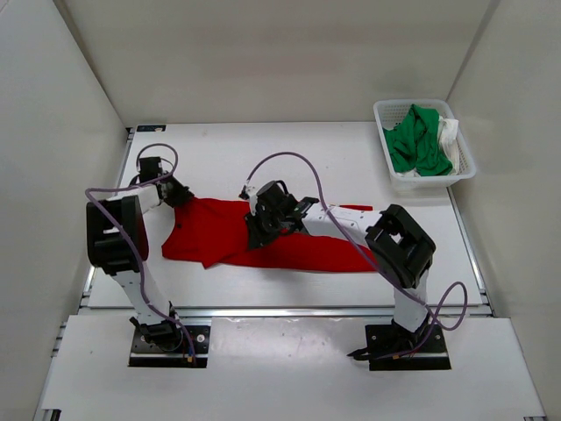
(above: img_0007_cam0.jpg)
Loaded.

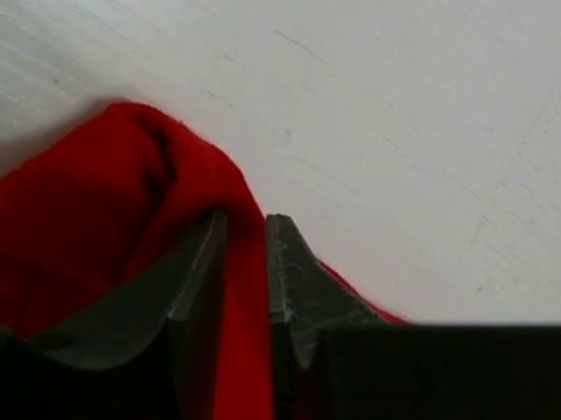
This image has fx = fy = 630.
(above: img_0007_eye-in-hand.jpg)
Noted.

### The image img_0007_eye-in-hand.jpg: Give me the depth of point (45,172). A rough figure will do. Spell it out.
One hundred twenty-six millimetres.

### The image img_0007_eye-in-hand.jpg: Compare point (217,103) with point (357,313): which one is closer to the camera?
Point (357,313).

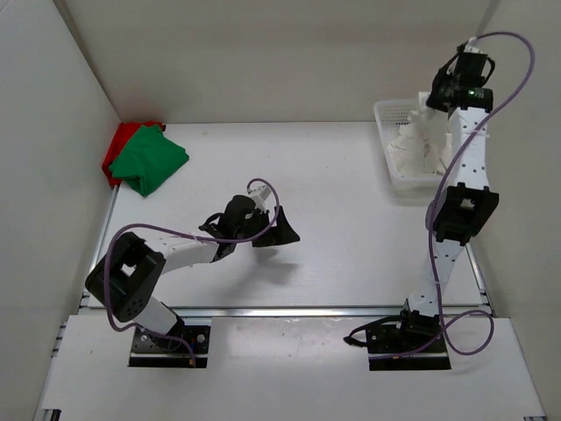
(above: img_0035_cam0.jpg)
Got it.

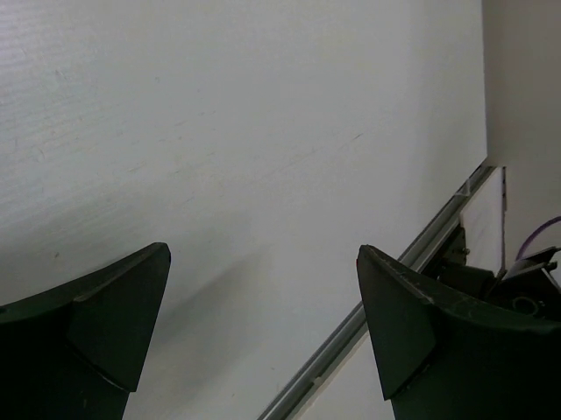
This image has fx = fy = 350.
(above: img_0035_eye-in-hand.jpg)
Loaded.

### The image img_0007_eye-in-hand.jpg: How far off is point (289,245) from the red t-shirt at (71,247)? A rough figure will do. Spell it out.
Forty-nine millimetres.

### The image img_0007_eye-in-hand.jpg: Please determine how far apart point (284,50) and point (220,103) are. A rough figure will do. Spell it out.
Twenty-one millimetres.

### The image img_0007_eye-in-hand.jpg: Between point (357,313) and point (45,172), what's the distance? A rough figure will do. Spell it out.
Seventy-two millimetres.

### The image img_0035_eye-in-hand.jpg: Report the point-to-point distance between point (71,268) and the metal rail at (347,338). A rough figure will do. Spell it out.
Two hundred sixty-two millimetres.

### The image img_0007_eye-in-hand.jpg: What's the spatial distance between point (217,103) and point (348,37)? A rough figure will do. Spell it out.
Forty-one millimetres.

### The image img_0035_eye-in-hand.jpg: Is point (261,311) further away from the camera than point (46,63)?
Yes.

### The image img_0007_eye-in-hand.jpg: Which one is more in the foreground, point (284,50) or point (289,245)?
Point (289,245).

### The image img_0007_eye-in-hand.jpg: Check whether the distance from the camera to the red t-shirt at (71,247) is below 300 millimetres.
Yes.

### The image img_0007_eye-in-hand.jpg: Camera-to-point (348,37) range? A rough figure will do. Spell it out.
One hundred sixty-two millimetres.

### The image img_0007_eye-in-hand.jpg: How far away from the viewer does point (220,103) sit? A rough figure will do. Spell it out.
One hundred forty-nine millimetres.

